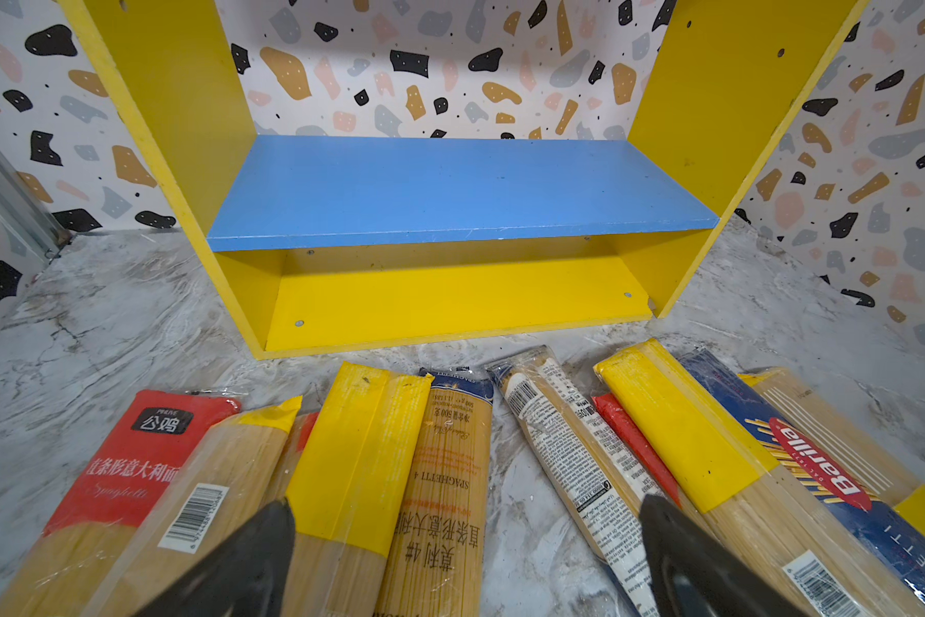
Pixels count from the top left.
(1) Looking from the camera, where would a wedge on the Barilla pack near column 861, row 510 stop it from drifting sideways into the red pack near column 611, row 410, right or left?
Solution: Left
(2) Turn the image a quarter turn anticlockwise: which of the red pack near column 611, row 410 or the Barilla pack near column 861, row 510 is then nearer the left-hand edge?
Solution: The red pack
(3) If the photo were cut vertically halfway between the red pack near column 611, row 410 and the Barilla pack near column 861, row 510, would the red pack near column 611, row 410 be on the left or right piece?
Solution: Left
